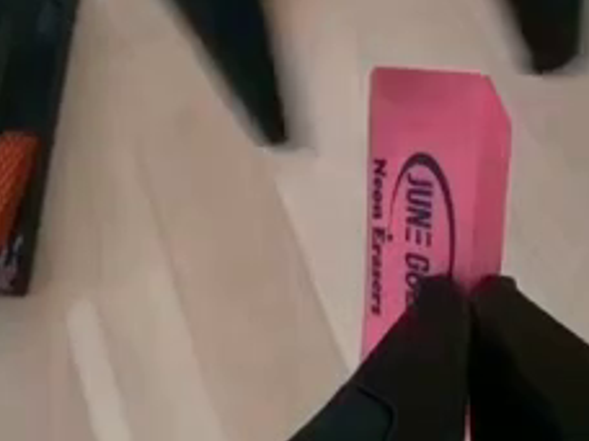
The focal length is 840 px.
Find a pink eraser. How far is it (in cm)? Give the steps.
Pixel: (432, 181)
Opposite edges: (367, 212), (504, 215)
Apparent size = √((504 - 367)² + (215 - 212)²) = 137 px
True size ≈ 1.9 cm
Depth = focal length × true size / apparent size = 840 × 1.9 / 137 = 11.6 cm
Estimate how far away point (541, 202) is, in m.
0.259
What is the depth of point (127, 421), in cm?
28.6
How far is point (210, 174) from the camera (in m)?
0.303
